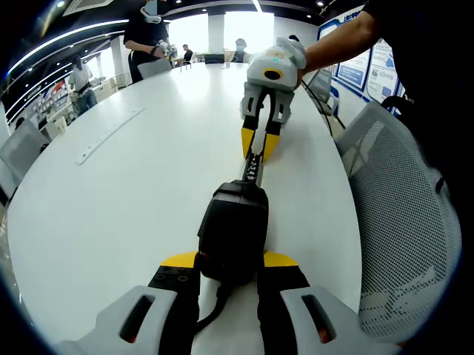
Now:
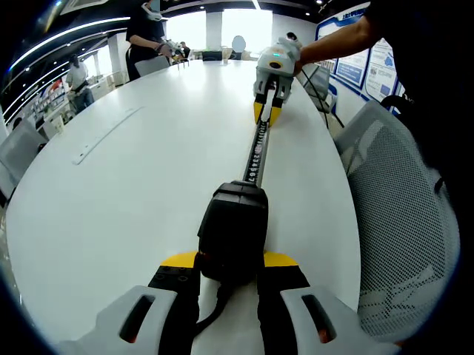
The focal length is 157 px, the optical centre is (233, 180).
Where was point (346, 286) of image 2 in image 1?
[346, 287]
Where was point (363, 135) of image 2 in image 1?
[364, 137]
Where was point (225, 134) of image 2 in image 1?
[226, 136]
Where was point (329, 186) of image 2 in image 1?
[329, 187]
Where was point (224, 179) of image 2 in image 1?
[224, 180]
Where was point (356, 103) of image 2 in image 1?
[357, 105]
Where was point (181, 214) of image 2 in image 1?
[182, 214]
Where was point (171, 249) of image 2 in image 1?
[171, 249]
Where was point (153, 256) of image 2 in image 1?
[152, 256]
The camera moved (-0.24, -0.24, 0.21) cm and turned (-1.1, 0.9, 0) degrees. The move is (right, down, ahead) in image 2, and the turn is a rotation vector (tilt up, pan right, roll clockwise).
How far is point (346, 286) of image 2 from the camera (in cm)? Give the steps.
In image 1: (346, 287)
Lens distortion: too large to triangulate
Depth ≈ 12.6 cm
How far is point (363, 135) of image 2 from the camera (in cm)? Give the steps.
In image 1: (364, 137)
Lens distortion: too large to triangulate
Depth ≈ 26.5 cm
